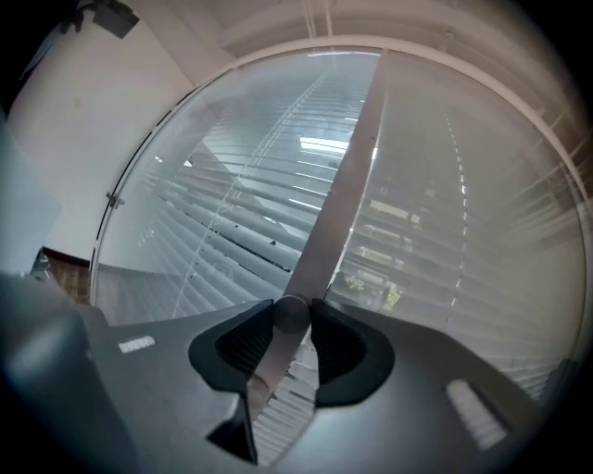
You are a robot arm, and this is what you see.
Depth to the small round knob at column 290, row 313, please. Answer in a sentence.
Answer: The small round knob at column 290, row 313 sits about 102 millimeters away.
Give the depth of point column 259, row 149 relative to the camera. Tell me briefly.
Answer: Looks like 226 millimeters.
how far away is point column 413, row 159 from the camera in this shot
Tell me briefly.
Answer: 150 millimeters or so.
Quick one: depth of point column 277, row 244? Answer in a sentence.
Answer: It's 159 millimeters away.
Does point column 254, row 240 appear deeper in the image than point column 305, row 255?
Answer: yes
How far is point column 381, row 198 from me, looking through this camera? Tell me briefly.
Answer: Maybe 151 millimeters.
Give me the depth of point column 184, row 312. Tell me briefly.
Answer: About 162 millimeters from the camera.
